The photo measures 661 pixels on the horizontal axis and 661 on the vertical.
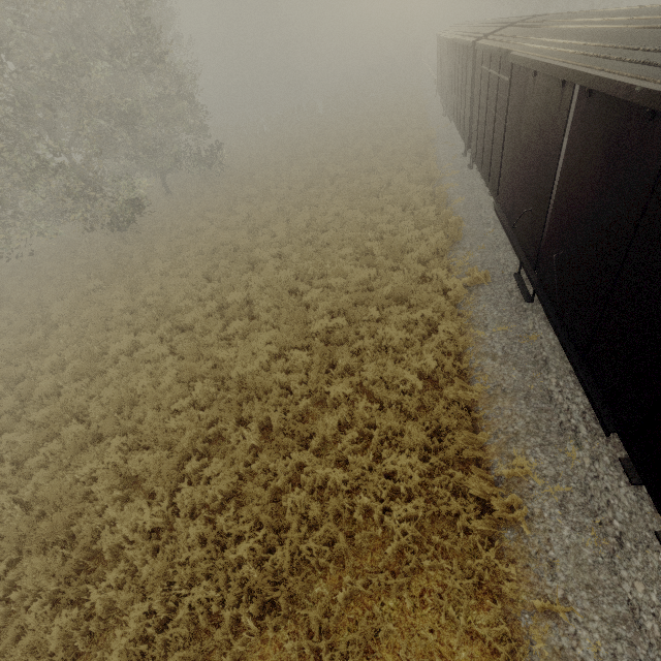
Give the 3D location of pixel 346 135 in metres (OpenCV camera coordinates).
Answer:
(1.36, -16.55, 28.09)

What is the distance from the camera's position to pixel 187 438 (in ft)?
24.2

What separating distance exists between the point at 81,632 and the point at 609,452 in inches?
356

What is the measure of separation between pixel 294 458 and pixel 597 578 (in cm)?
496

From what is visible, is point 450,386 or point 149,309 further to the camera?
point 149,309

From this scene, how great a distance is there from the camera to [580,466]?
5328 millimetres

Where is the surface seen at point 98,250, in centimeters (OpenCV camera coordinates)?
(-1304, -450, 1859)

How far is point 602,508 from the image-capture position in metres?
4.82

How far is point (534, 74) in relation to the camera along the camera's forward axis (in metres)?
6.40

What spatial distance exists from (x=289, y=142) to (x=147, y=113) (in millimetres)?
17550

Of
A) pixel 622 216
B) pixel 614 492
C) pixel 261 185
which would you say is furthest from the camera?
pixel 261 185

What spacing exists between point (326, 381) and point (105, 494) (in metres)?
5.29

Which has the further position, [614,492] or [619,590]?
[614,492]

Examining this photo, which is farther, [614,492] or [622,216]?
[614,492]

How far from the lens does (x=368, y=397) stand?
26.0 feet

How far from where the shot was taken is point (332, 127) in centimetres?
3300

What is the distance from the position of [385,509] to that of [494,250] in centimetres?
844

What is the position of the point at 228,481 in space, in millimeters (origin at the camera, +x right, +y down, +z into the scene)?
(-2015, 2997, 6547)

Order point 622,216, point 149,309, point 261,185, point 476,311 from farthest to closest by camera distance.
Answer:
point 261,185, point 149,309, point 476,311, point 622,216

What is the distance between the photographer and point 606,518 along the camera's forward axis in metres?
4.72

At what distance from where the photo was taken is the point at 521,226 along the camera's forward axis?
778 centimetres

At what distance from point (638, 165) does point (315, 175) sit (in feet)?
65.1

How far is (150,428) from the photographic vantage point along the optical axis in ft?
26.1
